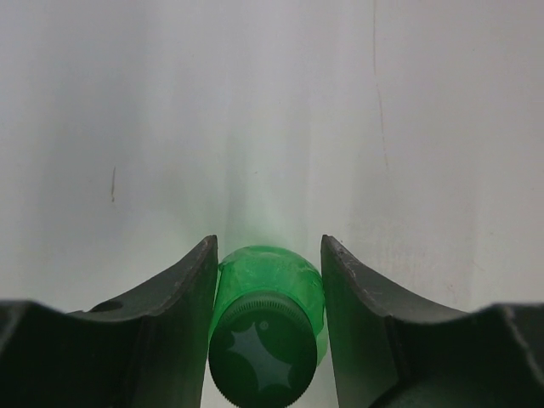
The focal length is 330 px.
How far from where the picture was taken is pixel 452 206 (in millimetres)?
255

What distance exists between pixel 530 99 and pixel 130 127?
31.0 cm

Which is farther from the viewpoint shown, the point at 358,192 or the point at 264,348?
the point at 358,192

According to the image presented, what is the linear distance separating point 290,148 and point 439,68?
13.3 centimetres

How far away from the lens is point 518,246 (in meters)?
0.257

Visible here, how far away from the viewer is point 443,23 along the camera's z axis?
256 millimetres

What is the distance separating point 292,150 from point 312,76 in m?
0.059

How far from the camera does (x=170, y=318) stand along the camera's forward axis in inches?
2.94

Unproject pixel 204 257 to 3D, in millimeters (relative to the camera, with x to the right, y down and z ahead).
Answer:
(-26, 19, 123)

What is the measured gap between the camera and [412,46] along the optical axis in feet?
0.836

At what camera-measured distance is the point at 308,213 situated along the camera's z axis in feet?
0.816

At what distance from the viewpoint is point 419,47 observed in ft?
0.837

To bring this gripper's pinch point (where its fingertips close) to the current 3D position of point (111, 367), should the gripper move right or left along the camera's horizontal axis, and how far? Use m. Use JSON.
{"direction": "left", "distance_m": 0.025}

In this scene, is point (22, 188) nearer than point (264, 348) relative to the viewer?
No

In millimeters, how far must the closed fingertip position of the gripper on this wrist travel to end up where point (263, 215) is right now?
98

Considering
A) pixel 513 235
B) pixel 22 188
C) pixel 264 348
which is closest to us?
pixel 264 348

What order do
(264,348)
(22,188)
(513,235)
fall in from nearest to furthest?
(264,348) → (22,188) → (513,235)

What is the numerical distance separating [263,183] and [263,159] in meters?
0.018

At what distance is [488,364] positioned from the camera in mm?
38

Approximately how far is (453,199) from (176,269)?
226 mm

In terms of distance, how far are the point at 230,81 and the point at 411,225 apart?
0.175 m

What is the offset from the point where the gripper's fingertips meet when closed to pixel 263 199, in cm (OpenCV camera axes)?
(-0.7, -2.3, 9.7)

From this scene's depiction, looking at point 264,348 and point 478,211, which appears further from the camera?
point 478,211

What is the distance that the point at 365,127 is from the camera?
0.826ft

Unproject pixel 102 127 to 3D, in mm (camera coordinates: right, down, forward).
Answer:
(-126, -58, 241)

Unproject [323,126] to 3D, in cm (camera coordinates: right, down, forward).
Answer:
(3.7, -6.1, 25.0)

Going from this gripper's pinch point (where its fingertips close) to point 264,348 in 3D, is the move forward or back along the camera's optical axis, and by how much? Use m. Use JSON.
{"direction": "back", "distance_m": 0.044}
